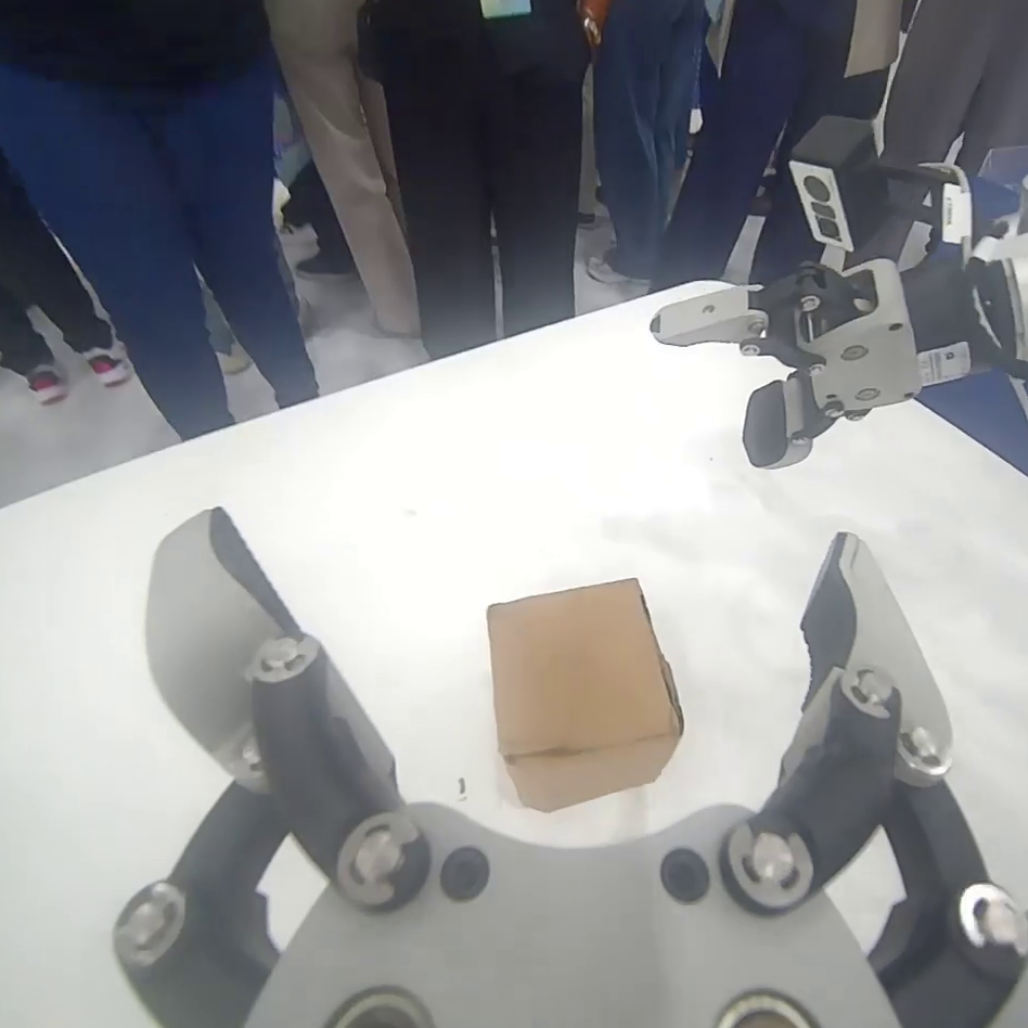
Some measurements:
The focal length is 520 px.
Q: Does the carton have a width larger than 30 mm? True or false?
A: True.
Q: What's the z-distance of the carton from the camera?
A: 238 mm.
